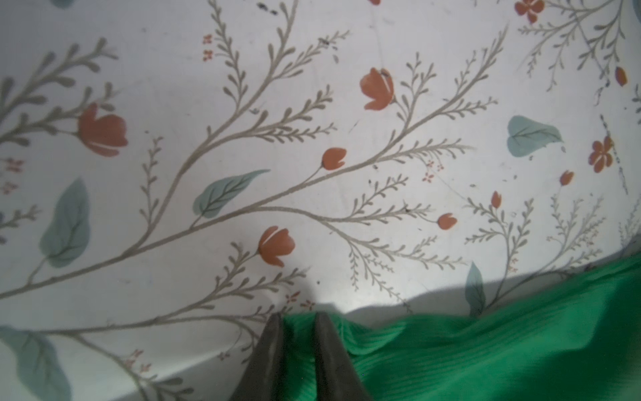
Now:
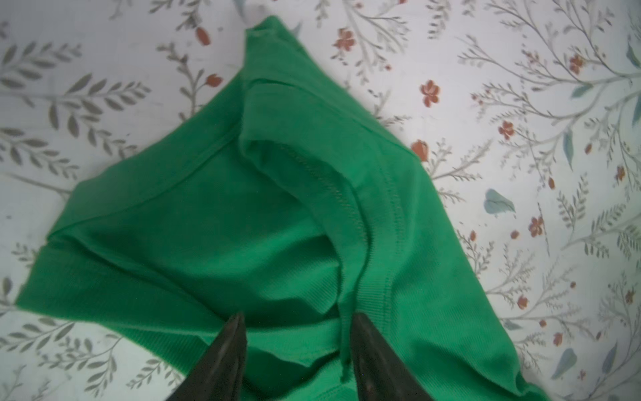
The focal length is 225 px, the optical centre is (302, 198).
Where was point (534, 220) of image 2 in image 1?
[601, 148]
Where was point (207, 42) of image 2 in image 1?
out of view
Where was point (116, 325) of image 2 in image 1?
out of view
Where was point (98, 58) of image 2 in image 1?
out of view
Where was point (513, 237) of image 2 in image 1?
[567, 186]
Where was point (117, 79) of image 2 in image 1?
out of view
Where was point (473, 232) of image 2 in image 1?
[497, 197]
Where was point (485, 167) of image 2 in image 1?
[504, 85]
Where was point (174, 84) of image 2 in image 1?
out of view
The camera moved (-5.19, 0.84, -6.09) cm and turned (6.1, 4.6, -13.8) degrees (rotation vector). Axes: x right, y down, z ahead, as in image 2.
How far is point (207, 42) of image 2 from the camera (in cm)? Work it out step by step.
Match in image 1: out of view, so can't triangulate
Estimated depth ≈ 12.9 cm
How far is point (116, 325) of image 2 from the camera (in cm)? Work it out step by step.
Match in image 1: out of view, so can't triangulate
Estimated depth ≈ 11.7 cm
